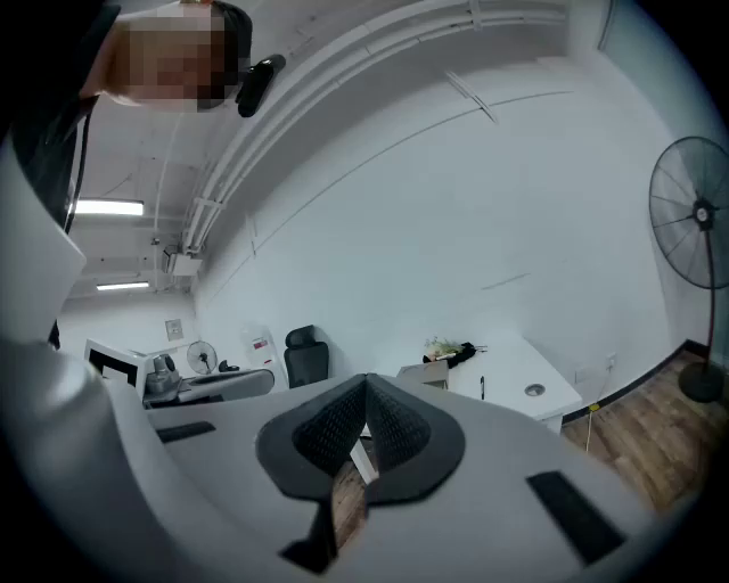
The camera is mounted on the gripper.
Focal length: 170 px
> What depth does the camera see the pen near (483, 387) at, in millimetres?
~523 mm
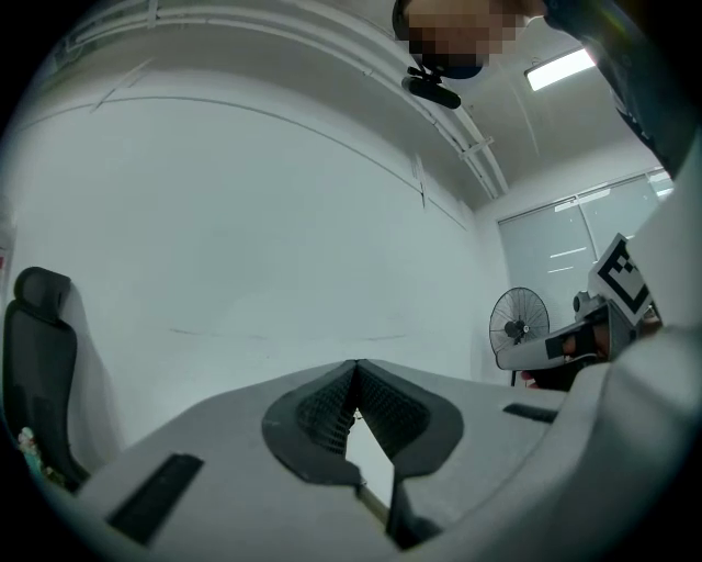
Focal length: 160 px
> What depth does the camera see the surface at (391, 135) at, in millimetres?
~1314 mm
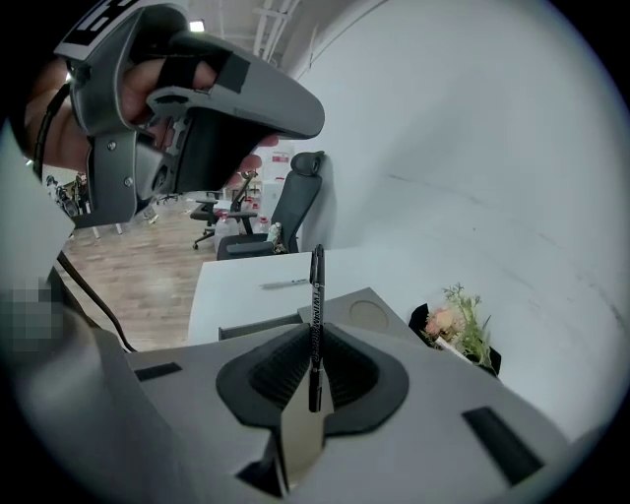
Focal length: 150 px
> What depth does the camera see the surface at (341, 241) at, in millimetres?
~796 mm
